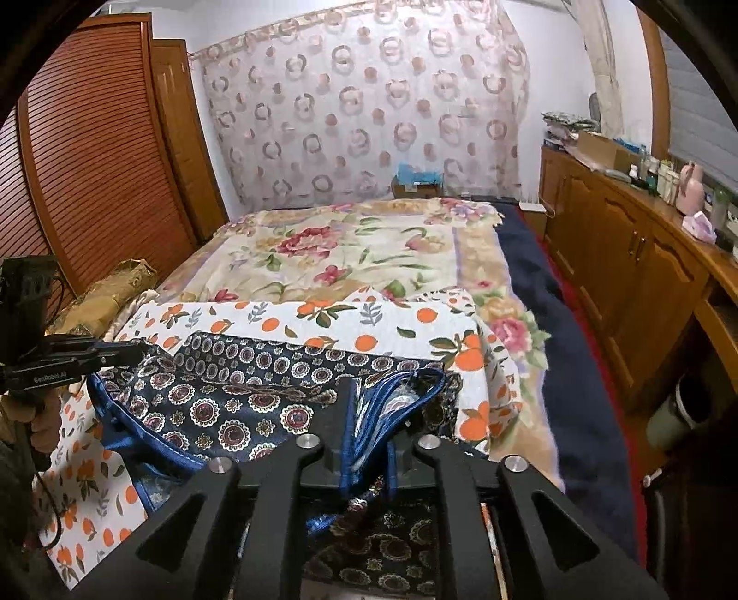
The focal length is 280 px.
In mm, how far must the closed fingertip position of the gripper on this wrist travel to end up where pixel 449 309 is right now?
199

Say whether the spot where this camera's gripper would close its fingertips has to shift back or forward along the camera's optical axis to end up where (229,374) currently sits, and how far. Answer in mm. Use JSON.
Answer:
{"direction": "forward", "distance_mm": 126}

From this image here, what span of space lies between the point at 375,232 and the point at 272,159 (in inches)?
52.52

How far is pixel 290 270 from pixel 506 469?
3.136ft

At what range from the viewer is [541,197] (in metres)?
1.625

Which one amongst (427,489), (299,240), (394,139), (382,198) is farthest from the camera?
(382,198)

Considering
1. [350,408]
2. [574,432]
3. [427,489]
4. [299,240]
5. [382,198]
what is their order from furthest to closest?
[382,198] → [299,240] → [574,432] → [350,408] → [427,489]

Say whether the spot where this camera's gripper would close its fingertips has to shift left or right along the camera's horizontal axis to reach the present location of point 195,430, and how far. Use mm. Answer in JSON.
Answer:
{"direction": "left", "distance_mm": 91}

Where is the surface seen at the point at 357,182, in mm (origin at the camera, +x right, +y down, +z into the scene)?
(-68, -946, 1879)

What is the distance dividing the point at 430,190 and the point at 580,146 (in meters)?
0.982

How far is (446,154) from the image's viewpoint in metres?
1.635

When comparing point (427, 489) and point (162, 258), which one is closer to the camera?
point (427, 489)

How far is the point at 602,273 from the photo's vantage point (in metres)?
1.018

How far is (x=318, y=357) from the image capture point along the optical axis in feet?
0.816

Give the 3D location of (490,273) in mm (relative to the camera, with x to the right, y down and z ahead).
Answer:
(368, -127, 800)

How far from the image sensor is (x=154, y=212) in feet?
3.181

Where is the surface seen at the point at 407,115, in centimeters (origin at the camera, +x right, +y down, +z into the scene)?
(26.1, -129.7, 151.3)

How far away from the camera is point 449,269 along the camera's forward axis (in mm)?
843

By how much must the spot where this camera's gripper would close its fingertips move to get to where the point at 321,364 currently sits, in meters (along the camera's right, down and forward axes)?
(-0.040, 0.005, 0.114)

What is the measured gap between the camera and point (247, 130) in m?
1.666

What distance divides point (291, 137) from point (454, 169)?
1.156 m

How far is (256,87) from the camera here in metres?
1.433

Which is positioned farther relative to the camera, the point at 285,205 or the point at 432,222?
the point at 285,205

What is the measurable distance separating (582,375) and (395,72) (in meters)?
1.888

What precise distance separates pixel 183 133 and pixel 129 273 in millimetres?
1254

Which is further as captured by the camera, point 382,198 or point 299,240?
point 382,198

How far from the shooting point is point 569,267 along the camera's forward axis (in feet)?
4.514
